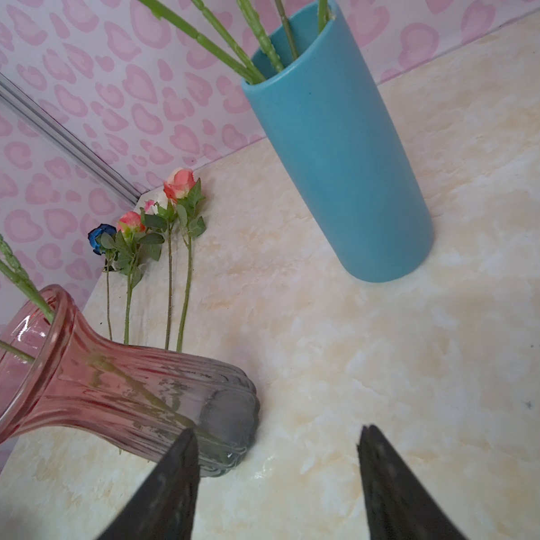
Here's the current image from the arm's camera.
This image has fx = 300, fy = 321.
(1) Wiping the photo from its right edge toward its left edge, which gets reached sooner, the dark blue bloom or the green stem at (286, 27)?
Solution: the green stem
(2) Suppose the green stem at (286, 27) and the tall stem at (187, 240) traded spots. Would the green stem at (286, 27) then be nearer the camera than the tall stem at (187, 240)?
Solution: no
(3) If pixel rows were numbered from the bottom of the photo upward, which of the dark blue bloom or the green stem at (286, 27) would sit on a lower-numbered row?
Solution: the dark blue bloom
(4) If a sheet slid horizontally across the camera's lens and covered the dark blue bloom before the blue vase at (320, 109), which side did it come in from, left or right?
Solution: left
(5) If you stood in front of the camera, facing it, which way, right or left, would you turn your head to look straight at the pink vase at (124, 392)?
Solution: right
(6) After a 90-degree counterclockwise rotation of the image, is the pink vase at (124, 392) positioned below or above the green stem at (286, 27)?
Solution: below
